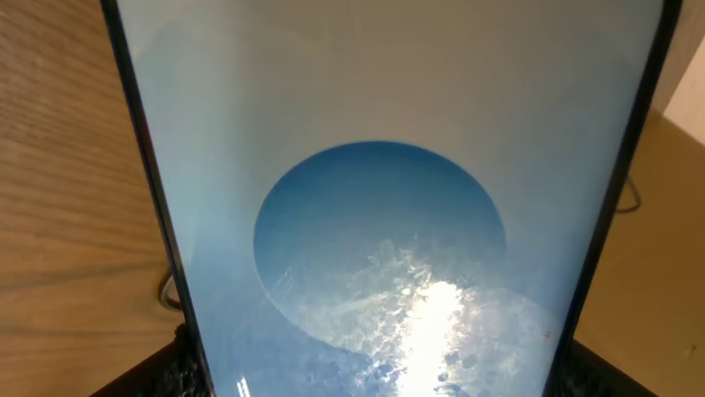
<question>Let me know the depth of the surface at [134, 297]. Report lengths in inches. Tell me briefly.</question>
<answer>About 10.4 in.</answer>
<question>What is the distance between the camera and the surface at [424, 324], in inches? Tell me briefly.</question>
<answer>That's 3.2 in.</answer>
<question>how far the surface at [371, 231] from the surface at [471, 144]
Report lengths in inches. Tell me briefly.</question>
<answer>About 0.9 in.</answer>
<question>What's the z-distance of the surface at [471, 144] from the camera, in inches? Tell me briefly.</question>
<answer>2.7 in or so.</answer>
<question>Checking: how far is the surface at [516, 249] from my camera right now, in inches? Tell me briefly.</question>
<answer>Depth: 2.9 in.</answer>
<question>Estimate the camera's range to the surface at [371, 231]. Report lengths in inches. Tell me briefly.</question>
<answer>The camera is 2.9 in from the surface at [371, 231].</answer>
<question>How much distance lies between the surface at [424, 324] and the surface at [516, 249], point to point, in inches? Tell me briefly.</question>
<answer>About 0.9 in.</answer>
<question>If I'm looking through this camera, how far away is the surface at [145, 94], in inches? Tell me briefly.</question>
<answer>Close to 2.6 in.</answer>
